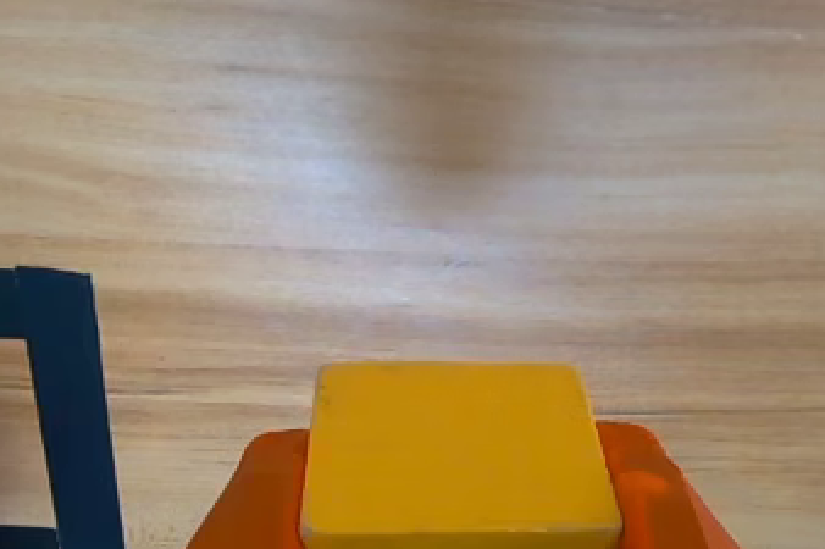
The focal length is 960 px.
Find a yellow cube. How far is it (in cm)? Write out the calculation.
Position in the image: (462, 520)
Edges: (303, 530), (618, 530)
Span in the image = 618 - 303 = 315 px
True span ≈ 3.8 cm
Distance from the camera = focal length · true span / span in the image = 960 · 3.8 / 315 = 11.6 cm
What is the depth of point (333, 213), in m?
0.23
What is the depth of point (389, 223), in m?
0.24
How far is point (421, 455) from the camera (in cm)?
12.6
